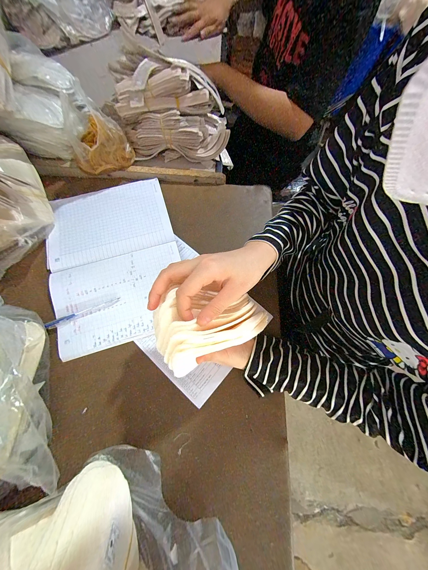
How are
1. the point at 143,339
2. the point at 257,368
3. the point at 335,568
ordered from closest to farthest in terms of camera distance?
the point at 257,368 → the point at 143,339 → the point at 335,568

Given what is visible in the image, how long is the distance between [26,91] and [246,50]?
754 mm

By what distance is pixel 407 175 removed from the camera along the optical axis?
20.2 cm

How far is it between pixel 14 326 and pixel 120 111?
0.453 meters

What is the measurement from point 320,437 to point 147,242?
44.66 inches

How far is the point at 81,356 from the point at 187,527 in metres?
0.300

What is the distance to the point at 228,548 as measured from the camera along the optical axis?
24.8 centimetres

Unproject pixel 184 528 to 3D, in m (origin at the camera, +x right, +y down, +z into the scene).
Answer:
(-0.042, 0.342, 0.274)

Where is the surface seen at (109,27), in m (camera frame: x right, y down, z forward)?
(-0.319, -0.786, 0.594)

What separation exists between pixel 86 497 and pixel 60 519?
0.079 feet

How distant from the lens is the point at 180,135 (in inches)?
16.83

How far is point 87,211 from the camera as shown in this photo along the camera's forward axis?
42.6 centimetres

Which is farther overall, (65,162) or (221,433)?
(65,162)

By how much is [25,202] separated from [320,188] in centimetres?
51.1

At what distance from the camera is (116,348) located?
0.352 meters

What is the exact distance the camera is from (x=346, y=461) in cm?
85.8

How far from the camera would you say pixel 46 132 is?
39.2 cm

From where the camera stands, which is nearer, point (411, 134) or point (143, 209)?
point (411, 134)

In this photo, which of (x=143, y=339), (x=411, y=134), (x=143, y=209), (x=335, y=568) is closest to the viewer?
(x=411, y=134)

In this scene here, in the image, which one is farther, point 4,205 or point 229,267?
point 4,205

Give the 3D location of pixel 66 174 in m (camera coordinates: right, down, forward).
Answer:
(-0.341, -0.255, 0.453)

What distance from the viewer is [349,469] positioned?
2.777 feet

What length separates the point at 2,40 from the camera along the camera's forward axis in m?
0.347
